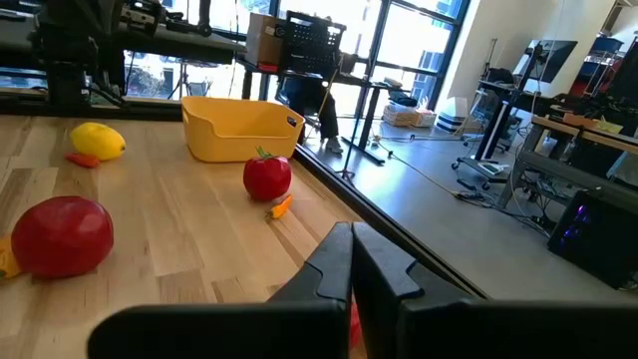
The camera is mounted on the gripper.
Prompt: If a sensor reports each object's distance from the lens in meters, which reading would be higher, the yellow lemon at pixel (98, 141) or the red fruit at pixel (63, 230)?
Response: the yellow lemon

Prompt: For someone standing behind the camera and looking the same way, is the yellow lemon to their left or right?
Response: left

Prompt: After mirroring the image top-to-bottom, which would appear higher, the yellow lemon or the red fruit at pixel (63, 230)?
Response: the red fruit

Prompt: Which side edge, right or left, would the yellow lemon leave the frame through if it took the longest horizontal path out?
Response: right

Prompt: Scanning this photo from bottom to top, which of the yellow lemon or the red fruit at pixel (63, 230) do you reach last?
Response: the yellow lemon

